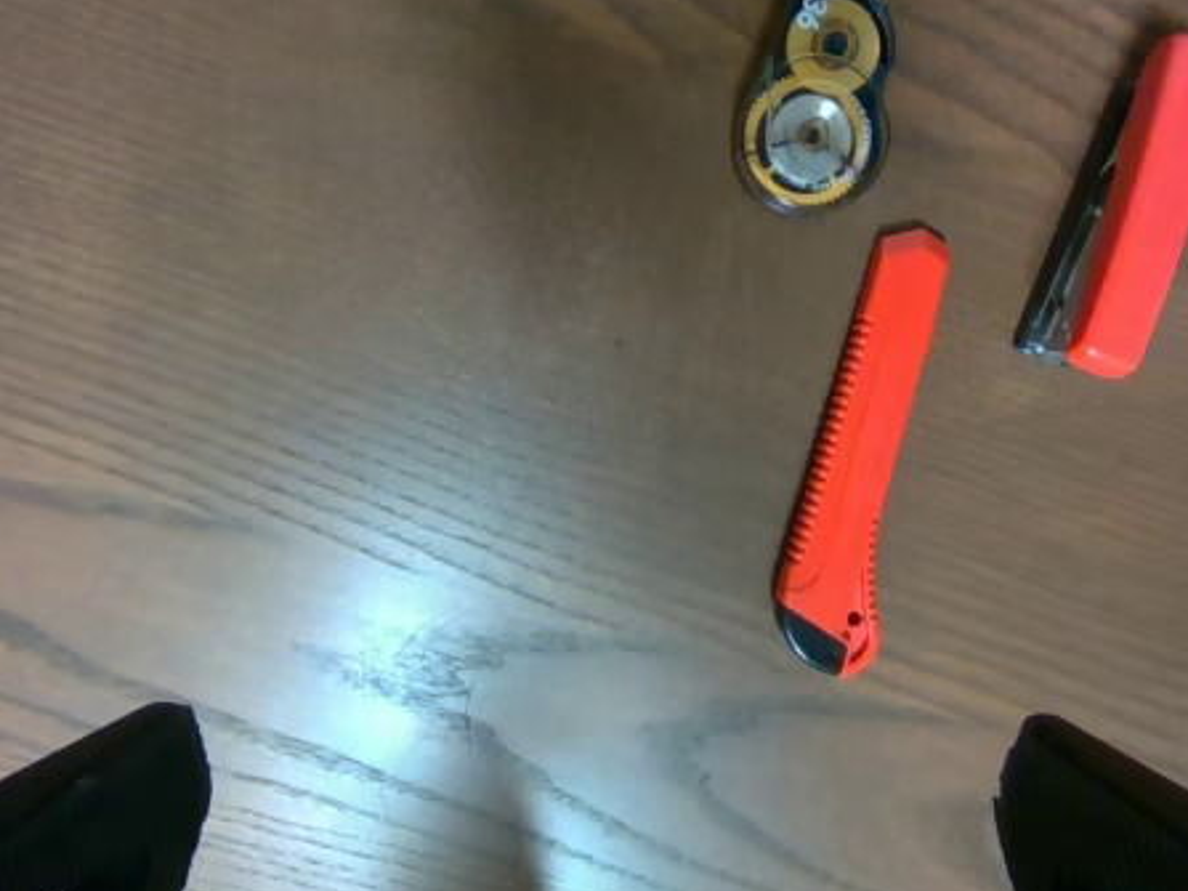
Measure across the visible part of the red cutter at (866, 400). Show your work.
True size ≈ 14.4 cm
Opposite edges: (817, 665), (898, 231)
Size in the image = √((898 − 817)² + (665 − 231)²) = 441 px
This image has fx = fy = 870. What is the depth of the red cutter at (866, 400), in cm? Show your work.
Distance = focal length × true size / size in the image = 870 × 14.4 / 441 = 28.4 cm
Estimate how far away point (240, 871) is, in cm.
30.2
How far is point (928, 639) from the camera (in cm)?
30.4
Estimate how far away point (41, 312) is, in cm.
27.0
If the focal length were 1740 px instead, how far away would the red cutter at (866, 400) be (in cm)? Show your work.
Distance = focal length × true size / size in the image = 1740 × 14.4 / 441 = 56.8 cm
